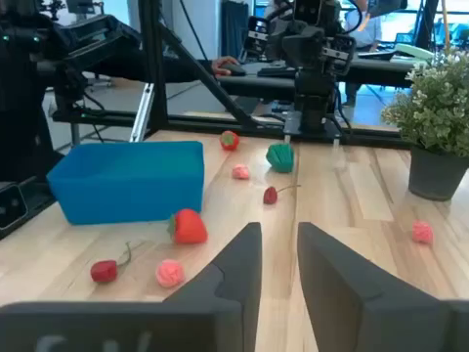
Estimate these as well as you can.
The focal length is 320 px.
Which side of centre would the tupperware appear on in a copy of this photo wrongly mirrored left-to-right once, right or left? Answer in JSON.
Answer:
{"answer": "right"}
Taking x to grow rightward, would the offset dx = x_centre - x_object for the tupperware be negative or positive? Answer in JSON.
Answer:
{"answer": "positive"}
